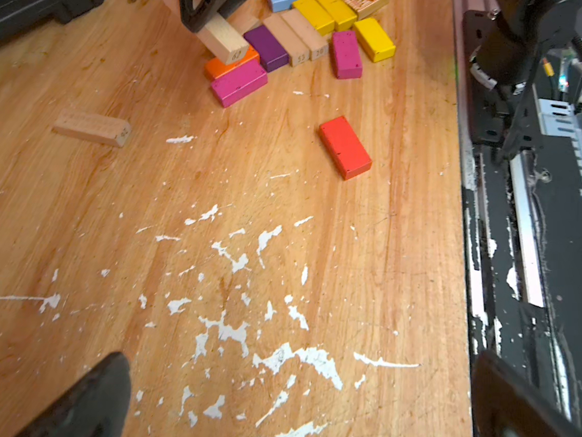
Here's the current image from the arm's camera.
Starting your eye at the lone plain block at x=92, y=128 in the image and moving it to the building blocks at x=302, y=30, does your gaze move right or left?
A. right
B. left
A
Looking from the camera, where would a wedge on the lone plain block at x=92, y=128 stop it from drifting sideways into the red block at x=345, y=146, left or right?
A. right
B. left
A
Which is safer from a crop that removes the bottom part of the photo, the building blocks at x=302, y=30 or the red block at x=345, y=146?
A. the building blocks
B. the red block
A
